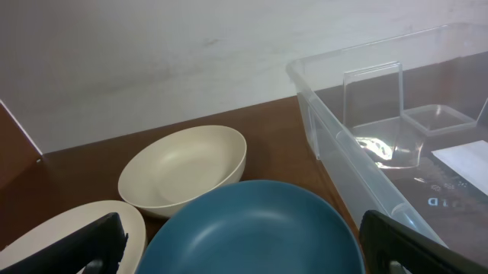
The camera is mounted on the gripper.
Prompt: How far back from the lens is the white bowl at x=192, y=162?
Response: Looks like 45.1 centimeters.

Prompt: What is the distance that the fingertips are from the container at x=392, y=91?
Response: 41.8 centimeters in a straight line.

Prompt: teleop check: sideways distance from claw to the white bowl at x=192, y=162?
Response: Should be 9.6 centimeters to the left.

